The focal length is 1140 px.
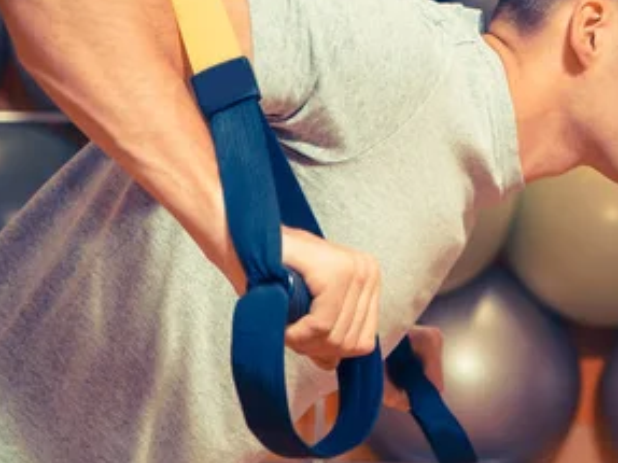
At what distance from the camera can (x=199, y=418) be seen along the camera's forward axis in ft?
3.23

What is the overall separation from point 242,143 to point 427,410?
0.59 meters

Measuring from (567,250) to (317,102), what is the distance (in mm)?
1760

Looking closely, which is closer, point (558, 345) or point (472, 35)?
point (472, 35)

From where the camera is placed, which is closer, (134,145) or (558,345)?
(134,145)

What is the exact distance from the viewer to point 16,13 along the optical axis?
0.76 meters

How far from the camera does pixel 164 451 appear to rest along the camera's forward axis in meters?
0.99

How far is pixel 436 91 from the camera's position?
93 centimetres

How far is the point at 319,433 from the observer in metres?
2.79

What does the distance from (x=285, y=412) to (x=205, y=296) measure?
260 millimetres

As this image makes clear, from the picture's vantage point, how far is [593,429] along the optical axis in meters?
3.00

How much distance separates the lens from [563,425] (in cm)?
266

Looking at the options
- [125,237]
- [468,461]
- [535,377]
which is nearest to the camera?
[125,237]

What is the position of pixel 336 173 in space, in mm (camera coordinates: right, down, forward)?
(23, -47, 920)

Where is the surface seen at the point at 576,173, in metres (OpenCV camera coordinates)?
(0.60, -0.13, 2.51)

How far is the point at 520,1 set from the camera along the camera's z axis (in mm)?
1118

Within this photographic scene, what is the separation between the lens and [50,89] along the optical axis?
30.3 inches

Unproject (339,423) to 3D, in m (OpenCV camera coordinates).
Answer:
(0.02, 0.14, 0.82)

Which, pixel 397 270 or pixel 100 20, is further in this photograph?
pixel 397 270

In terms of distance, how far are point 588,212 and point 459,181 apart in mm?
1561

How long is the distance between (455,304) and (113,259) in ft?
5.72

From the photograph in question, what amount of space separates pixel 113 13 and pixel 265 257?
0.65ft

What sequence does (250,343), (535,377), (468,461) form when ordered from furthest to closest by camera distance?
1. (535,377)
2. (468,461)
3. (250,343)
